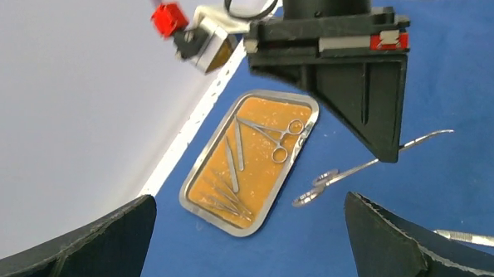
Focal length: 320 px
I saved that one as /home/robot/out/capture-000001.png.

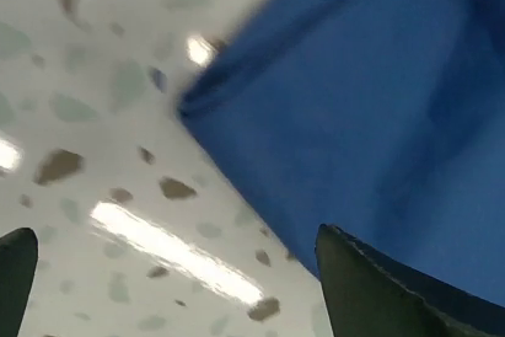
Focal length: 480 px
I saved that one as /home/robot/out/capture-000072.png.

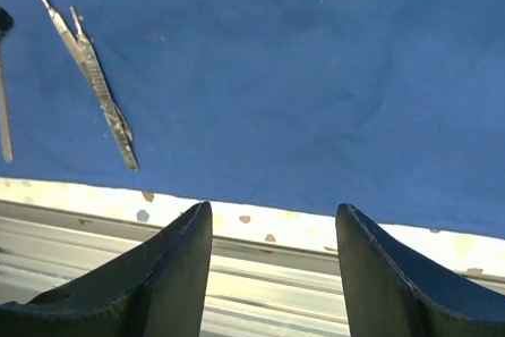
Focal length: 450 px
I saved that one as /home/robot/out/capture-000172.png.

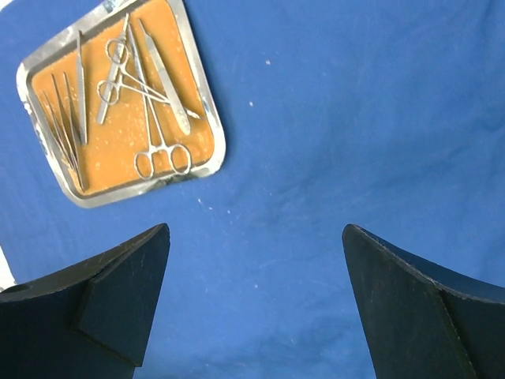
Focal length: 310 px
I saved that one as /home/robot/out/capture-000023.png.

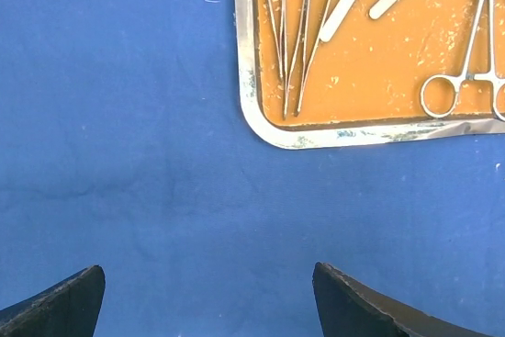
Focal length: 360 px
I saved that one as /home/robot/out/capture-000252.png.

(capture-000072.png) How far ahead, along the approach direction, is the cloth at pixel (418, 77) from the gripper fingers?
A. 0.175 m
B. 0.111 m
B
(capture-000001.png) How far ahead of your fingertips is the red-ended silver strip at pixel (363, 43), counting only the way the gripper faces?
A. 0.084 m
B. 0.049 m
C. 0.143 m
A
